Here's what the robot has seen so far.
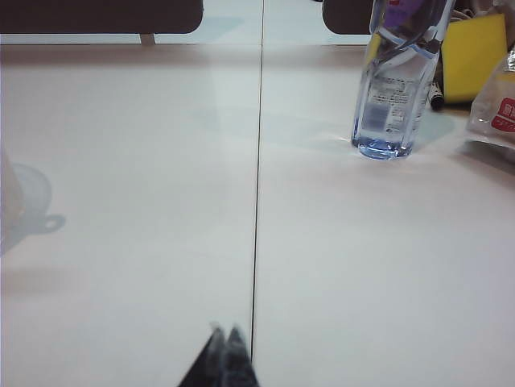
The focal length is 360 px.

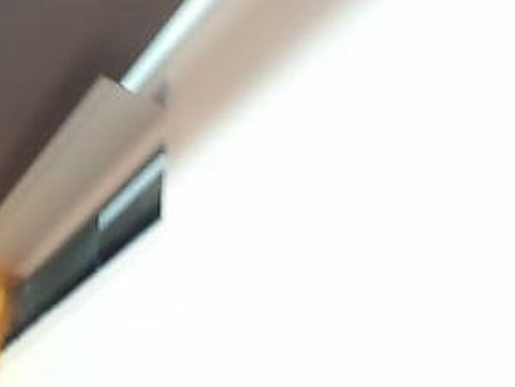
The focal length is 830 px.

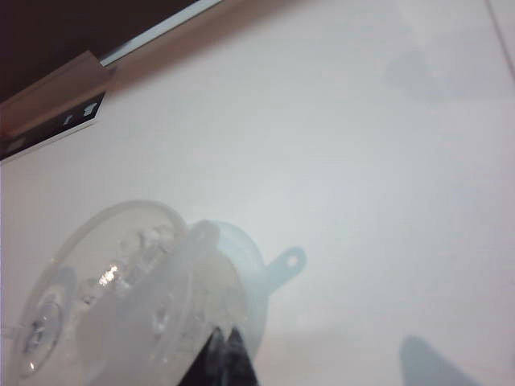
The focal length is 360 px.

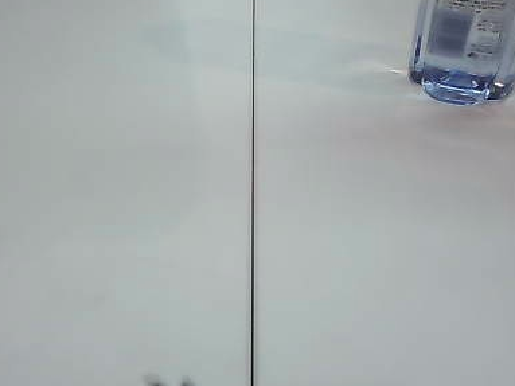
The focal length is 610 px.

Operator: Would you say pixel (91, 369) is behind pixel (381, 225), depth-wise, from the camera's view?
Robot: no
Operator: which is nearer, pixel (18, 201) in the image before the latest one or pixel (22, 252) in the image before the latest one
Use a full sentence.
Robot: Of pixel (18, 201) in the image before the latest one and pixel (22, 252) in the image before the latest one, the one in front from the camera's view is pixel (22, 252) in the image before the latest one.
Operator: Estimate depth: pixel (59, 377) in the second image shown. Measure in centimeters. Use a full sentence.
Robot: Judging by eye, pixel (59, 377) in the second image shown is 64.6 centimeters from the camera.
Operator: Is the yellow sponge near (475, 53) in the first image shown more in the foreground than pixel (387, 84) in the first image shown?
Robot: no
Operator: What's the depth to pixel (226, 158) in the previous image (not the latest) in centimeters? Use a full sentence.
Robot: Pixel (226, 158) in the previous image (not the latest) is at a depth of 35.6 centimeters.
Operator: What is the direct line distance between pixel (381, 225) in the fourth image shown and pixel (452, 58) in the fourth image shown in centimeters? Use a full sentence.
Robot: The estimated distance from pixel (452, 58) in the fourth image shown to pixel (381, 225) in the fourth image shown is 13.0 centimeters.
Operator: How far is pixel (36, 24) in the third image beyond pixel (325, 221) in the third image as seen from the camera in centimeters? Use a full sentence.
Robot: Relative to the camera, pixel (36, 24) in the third image is deeper than pixel (325, 221) in the third image by 32.0 centimeters.
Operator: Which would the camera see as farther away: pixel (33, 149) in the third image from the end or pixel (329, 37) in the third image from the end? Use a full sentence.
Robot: From the camera's viewpoint, the farther of pixel (33, 149) in the third image from the end and pixel (329, 37) in the third image from the end is pixel (33, 149) in the third image from the end.
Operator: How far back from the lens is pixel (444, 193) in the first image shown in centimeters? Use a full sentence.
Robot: In camera coordinates, pixel (444, 193) in the first image shown has a depth of 32.1 centimeters.
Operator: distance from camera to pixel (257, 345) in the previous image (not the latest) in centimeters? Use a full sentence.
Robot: Pixel (257, 345) in the previous image (not the latest) sits 24.1 centimeters from the camera.
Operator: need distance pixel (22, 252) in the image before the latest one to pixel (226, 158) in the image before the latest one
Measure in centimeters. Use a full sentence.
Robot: The real-world distance between pixel (22, 252) in the image before the latest one and pixel (226, 158) in the image before the latest one is approximately 32.1 centimeters.
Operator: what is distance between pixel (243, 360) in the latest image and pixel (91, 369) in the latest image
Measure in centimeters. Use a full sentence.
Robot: The straight-line distance between pixel (243, 360) in the latest image and pixel (91, 369) in the latest image is 5.7 centimeters.
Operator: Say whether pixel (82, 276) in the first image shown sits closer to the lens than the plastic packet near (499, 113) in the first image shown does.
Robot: yes
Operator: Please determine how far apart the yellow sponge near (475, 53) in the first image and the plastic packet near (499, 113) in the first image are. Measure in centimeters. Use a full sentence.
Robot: In the real scene, the yellow sponge near (475, 53) in the first image and the plastic packet near (499, 113) in the first image are separated by 13.4 centimeters, point to point.
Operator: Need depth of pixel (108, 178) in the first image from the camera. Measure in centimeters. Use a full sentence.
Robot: The z-distance from the camera to pixel (108, 178) in the first image is 33.9 centimeters.
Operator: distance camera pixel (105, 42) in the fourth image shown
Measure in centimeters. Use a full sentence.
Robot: Along the camera's viewing axis, pixel (105, 42) in the fourth image shown is 42.5 centimeters out.
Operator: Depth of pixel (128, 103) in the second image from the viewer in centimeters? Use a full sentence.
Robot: Judging by eye, pixel (128, 103) in the second image is 59.1 centimeters from the camera.
